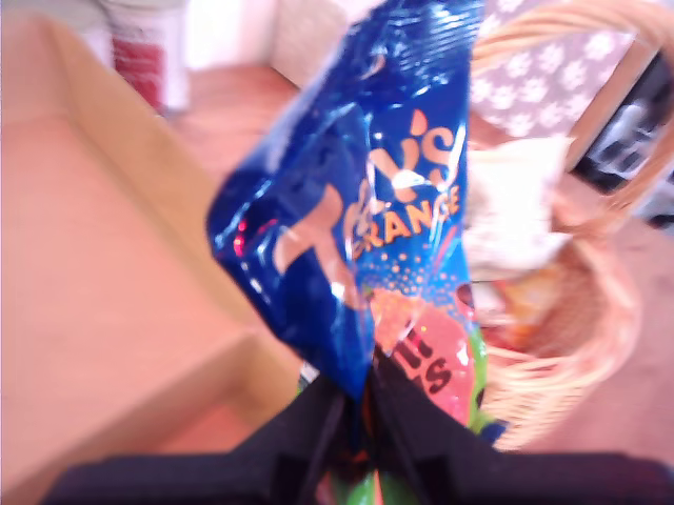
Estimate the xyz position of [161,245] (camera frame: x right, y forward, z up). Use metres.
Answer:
(-0.139, 0.362, 0.010)

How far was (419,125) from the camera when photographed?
0.412 ft

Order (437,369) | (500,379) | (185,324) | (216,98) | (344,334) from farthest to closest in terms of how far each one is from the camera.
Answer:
(216,98) > (185,324) > (500,379) > (437,369) > (344,334)

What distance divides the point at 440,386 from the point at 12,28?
380 millimetres

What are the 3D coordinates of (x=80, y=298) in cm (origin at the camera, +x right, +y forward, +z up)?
(-17.2, 31.2, -2.6)

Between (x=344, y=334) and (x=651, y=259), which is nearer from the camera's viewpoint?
(x=344, y=334)

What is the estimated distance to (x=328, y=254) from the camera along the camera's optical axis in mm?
100

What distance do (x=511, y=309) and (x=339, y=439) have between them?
0.813ft

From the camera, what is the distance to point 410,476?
0.08 metres

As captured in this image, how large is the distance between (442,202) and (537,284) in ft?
0.74

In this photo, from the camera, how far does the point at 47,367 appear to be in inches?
10.75

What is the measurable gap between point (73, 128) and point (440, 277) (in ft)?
1.30

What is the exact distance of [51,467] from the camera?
0.679ft

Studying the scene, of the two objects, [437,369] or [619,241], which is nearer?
[437,369]

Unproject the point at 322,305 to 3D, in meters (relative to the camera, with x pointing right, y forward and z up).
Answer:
(-0.004, 0.098, -0.010)

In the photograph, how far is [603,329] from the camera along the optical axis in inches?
10.54

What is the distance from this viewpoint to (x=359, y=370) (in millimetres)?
104

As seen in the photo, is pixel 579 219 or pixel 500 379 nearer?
pixel 500 379

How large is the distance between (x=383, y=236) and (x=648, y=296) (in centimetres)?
50.4

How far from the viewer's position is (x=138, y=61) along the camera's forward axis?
0.44 meters

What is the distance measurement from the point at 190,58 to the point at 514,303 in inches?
19.30

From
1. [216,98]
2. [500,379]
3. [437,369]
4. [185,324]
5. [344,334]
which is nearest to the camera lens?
[344,334]

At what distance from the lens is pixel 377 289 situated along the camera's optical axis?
129mm
